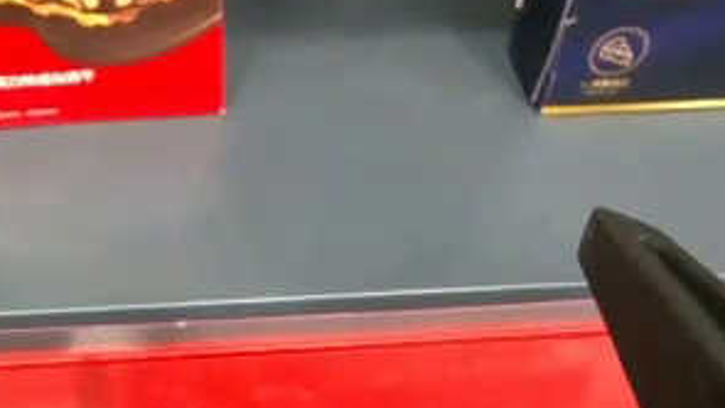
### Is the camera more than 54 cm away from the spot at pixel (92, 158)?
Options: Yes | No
No

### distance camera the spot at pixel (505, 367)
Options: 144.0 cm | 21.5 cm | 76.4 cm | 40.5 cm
21.5 cm

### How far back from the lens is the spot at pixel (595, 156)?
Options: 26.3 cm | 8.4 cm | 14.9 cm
26.3 cm

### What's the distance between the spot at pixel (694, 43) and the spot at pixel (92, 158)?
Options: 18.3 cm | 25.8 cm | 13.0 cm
18.3 cm

